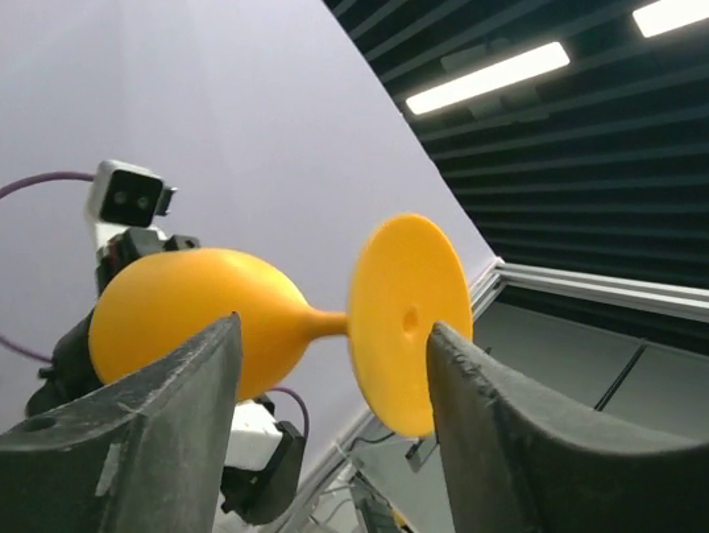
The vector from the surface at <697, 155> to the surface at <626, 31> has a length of 54 centimetres.
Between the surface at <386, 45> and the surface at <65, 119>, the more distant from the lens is the surface at <386, 45>.
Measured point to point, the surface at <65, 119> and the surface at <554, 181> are 235 centimetres apart.
